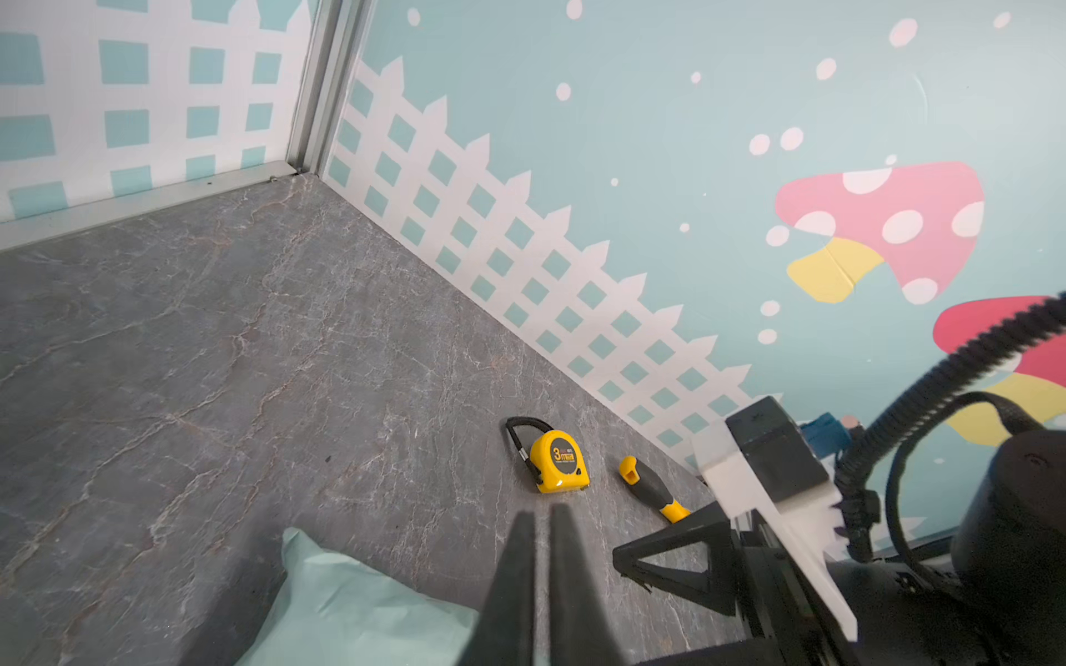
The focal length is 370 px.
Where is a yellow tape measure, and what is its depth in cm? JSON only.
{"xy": [553, 459], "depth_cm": 36.7}
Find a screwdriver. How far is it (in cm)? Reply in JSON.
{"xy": [642, 479], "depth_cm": 42.6}
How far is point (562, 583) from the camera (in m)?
0.072
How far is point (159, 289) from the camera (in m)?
0.277
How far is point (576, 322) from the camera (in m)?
0.522
